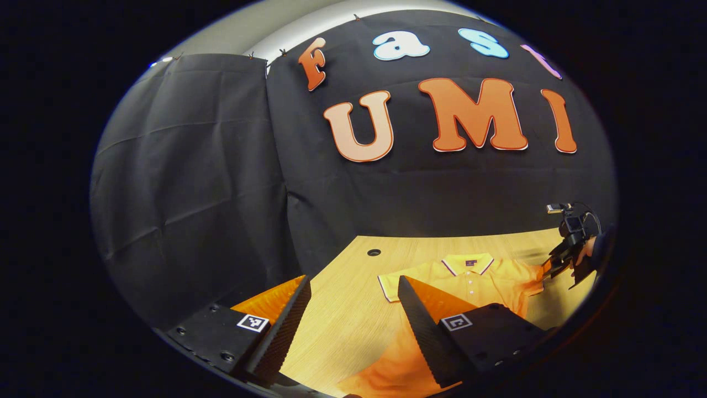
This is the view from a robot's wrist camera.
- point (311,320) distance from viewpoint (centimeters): 37.4
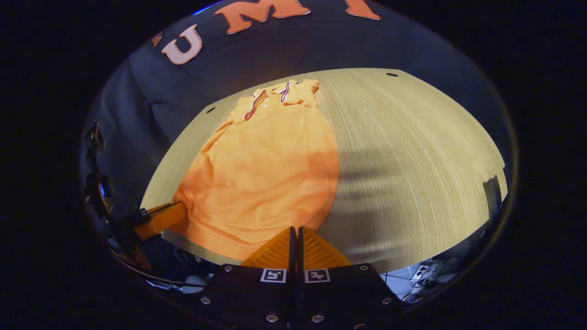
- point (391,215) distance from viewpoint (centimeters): 12.7
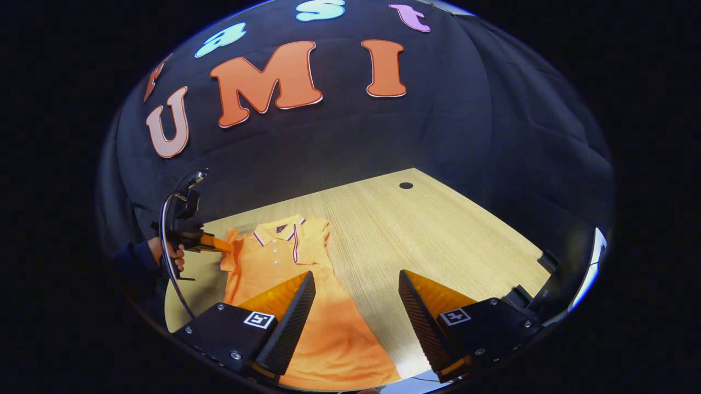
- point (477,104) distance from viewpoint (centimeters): 51.1
